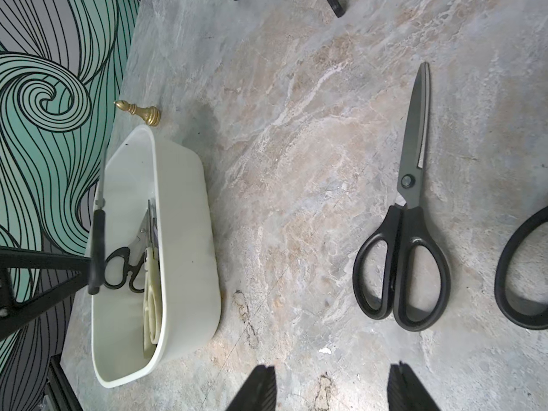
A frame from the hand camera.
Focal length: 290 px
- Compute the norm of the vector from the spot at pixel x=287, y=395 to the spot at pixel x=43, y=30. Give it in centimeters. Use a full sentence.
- The segment joining the spot at pixel x=287, y=395 and the spot at pixel x=43, y=30 has a length of 70.7 cm.
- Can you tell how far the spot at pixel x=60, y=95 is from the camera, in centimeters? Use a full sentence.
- The camera is separated from the spot at pixel x=60, y=95 by 63.1 cm.
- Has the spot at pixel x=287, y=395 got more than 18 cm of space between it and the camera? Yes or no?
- yes
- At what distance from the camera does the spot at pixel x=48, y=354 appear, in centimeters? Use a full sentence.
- The spot at pixel x=48, y=354 lies at roughly 66.7 cm from the camera.
